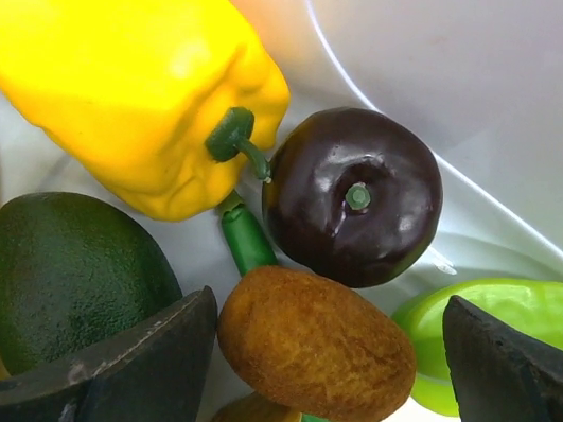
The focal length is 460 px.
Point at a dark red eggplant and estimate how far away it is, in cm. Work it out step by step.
Position in the image: (352, 193)
Opposite edges: (275, 153), (432, 238)
Apparent size = sqrt((432 - 275)^2 + (238 - 153)^2) = 179 px
Physical size: about 5.8 cm
Depth = focal length * physical size / apparent size = 460 * 5.8 / 179 = 14.9 cm
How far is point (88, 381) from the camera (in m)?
0.078
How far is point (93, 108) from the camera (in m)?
0.118
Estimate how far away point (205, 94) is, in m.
0.128
